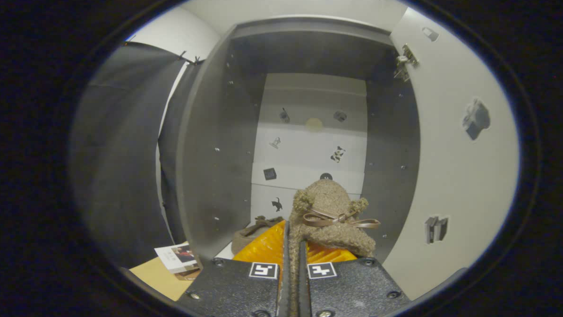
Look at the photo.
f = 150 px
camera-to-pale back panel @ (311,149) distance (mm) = 466
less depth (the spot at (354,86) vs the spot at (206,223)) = spot at (206,223)
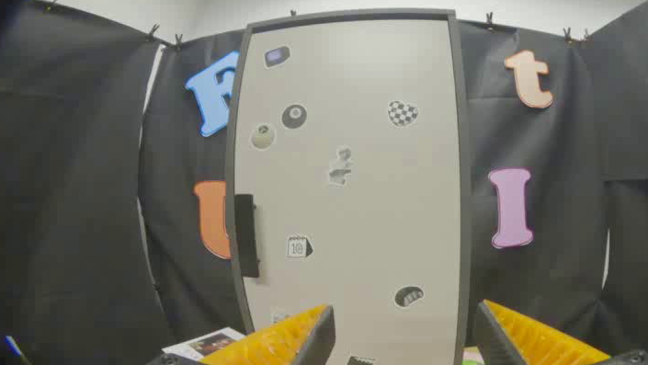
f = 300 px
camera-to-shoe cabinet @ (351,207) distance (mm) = 449
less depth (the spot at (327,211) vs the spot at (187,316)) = spot at (327,211)
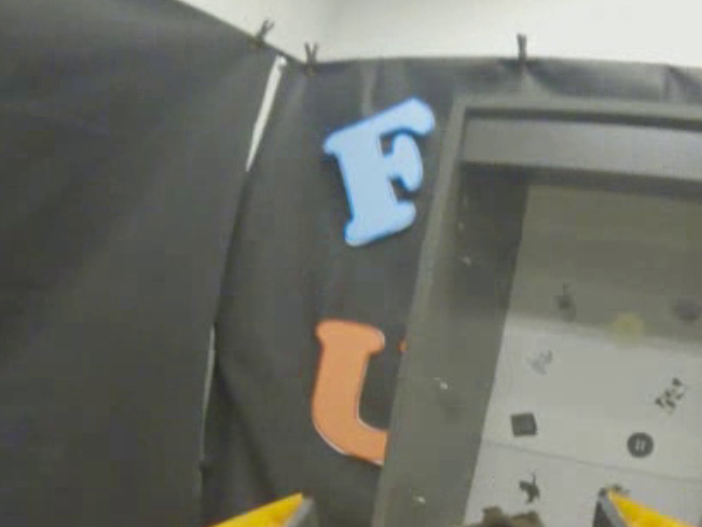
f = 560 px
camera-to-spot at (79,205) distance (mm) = 1065
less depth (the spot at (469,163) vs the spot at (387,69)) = spot at (469,163)
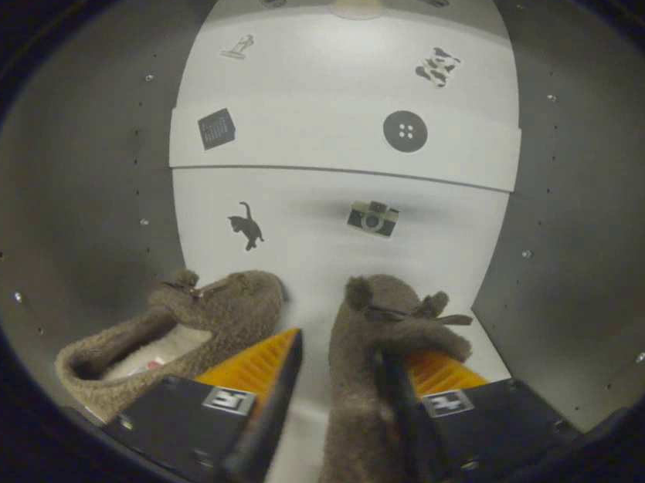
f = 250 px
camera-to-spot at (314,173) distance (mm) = 219
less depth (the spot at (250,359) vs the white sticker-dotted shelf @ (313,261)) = spot at (250,359)
